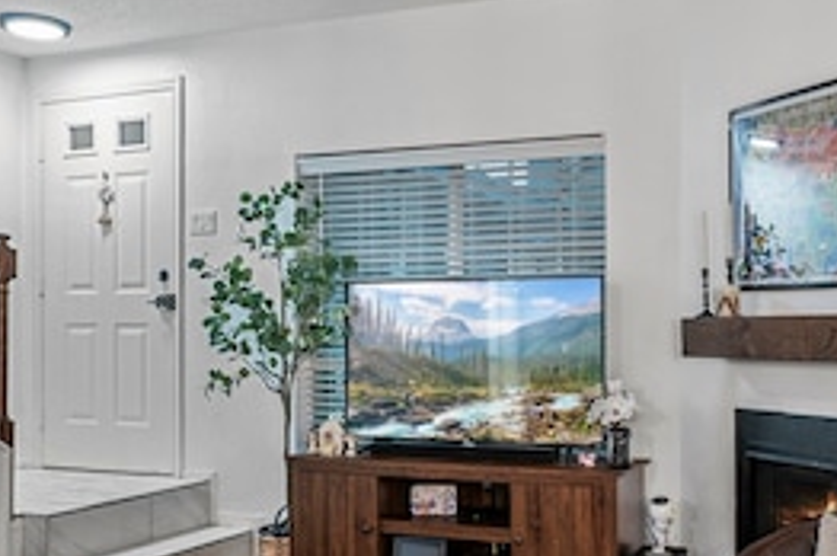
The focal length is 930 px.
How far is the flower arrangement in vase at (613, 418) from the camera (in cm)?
392.6
